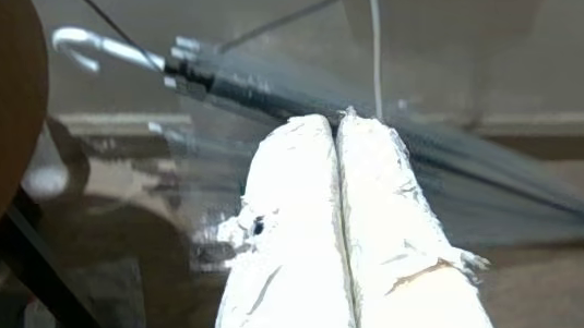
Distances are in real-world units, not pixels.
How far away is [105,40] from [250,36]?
0.505 ft

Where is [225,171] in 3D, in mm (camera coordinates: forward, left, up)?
(753, 74, -9)

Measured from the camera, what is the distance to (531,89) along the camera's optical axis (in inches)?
32.48

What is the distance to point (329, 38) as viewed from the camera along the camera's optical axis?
760 millimetres

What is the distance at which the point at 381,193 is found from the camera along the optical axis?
98 mm

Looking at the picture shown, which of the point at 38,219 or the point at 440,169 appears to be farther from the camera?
the point at 38,219

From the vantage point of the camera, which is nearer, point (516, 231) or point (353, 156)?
point (353, 156)

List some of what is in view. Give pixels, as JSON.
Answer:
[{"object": "folded transparent umbrella", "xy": [503, 178]}]

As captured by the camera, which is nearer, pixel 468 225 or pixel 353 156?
pixel 353 156

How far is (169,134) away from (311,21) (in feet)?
0.630

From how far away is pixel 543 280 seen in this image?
32.37 inches

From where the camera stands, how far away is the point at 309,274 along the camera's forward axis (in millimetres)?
84

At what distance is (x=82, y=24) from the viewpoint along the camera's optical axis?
2.424 ft

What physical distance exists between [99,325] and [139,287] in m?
0.251

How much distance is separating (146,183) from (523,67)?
0.485 m

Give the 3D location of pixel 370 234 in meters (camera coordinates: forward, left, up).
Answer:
(0.091, -0.010, -0.009)

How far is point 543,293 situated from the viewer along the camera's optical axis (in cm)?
81.5

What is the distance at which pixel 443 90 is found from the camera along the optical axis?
83.1 cm
